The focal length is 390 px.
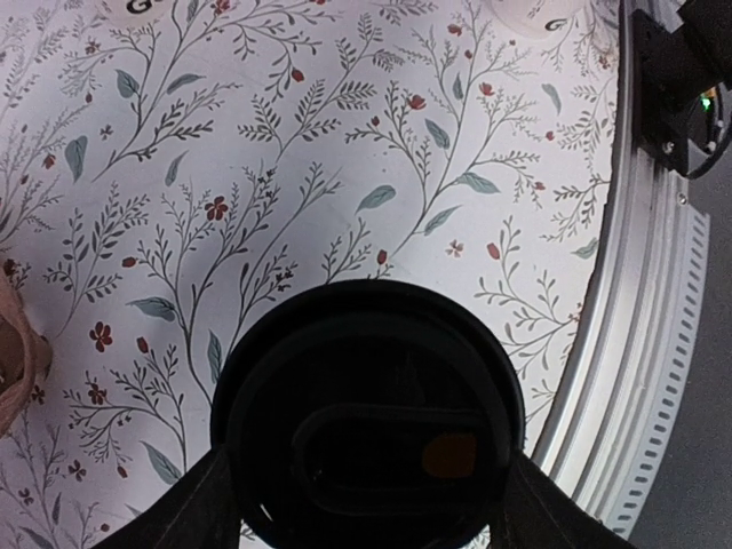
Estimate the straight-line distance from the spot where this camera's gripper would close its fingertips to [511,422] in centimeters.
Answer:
4.2

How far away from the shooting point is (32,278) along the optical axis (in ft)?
0.63

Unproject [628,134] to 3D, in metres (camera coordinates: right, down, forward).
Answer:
(0.223, -0.113, 0.262)

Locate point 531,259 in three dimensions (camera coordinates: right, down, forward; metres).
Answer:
(0.108, -0.006, 0.234)

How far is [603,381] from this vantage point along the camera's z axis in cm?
23.0

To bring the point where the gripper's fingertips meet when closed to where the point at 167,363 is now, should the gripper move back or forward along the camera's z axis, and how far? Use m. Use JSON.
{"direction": "forward", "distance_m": 0.105}

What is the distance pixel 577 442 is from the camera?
22.2 centimetres

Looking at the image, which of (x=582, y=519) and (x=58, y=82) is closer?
(x=582, y=519)

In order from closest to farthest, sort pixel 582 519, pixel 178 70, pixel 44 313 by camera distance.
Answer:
pixel 582 519 < pixel 44 313 < pixel 178 70

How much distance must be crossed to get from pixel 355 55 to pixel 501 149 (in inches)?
4.64

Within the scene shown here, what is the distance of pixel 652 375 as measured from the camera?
0.774 feet

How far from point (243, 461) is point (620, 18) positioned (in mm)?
478

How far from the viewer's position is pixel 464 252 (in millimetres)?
229

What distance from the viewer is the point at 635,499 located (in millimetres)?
221

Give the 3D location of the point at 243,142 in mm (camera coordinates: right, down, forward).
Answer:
(-73, -77, 221)

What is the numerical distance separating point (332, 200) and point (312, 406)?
0.15 meters

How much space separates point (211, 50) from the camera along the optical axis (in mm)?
226

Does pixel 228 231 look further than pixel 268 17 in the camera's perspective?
No

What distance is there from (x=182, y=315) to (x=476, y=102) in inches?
9.16

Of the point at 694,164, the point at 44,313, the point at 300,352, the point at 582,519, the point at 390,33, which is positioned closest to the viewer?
the point at 582,519

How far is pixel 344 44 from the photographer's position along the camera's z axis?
239 millimetres

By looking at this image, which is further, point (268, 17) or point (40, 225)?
point (268, 17)

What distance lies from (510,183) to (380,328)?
0.628 ft

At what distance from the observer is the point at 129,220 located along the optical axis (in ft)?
0.68

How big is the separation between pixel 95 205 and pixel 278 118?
129 millimetres

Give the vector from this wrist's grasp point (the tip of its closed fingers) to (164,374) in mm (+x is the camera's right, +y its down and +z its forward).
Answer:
(-113, 8, 104)

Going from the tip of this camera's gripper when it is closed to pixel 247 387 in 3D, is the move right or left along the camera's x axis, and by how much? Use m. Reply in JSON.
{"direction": "left", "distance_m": 0.028}
